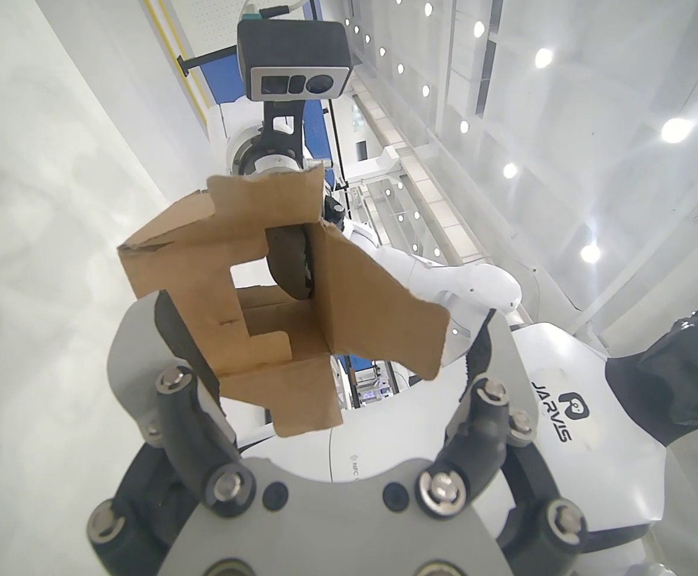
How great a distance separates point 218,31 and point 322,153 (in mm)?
1267

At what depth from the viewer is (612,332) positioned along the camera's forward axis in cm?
380.0

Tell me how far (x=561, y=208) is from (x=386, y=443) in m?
4.87

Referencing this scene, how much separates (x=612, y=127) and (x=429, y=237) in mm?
3520

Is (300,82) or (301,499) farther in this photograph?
(300,82)

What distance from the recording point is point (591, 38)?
297.3cm

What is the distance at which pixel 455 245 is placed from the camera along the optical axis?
18.309 ft

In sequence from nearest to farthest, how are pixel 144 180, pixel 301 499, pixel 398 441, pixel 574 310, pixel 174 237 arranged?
pixel 301 499, pixel 174 237, pixel 398 441, pixel 144 180, pixel 574 310

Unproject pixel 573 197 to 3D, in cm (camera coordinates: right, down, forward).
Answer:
(303.6, -122.8, 380.8)

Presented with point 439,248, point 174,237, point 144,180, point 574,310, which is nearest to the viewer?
point 174,237

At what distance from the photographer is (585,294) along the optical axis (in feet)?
13.39

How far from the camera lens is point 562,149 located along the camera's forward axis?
3.76m

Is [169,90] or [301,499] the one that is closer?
[301,499]

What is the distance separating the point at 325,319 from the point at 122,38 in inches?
94.23

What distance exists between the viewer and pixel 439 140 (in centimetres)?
592.4

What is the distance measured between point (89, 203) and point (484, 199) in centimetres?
581.2

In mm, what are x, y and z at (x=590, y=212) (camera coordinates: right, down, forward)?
(3179, -994, 3686)

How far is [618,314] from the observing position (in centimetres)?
369.6

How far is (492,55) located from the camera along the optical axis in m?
4.34

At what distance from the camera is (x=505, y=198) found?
4.94 m

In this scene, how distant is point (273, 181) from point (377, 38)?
8.59 m

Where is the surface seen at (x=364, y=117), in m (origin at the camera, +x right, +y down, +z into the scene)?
(0.388, -4.152, 6.916)

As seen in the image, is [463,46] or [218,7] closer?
[218,7]
